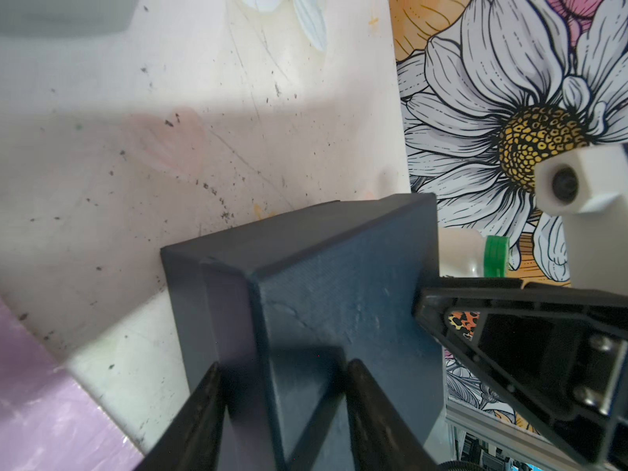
distance camera to the spot at <64, 55>	84 millimeters
the spot at <150, 60> depth	106 millimeters
the spot at <313, 185> range from camera	201 millimeters
spatial distance the spot at <150, 60> to the spot at <534, 143>	408 millimeters
the spot at <260, 28> → the spot at <28, 58> length	116 millimeters
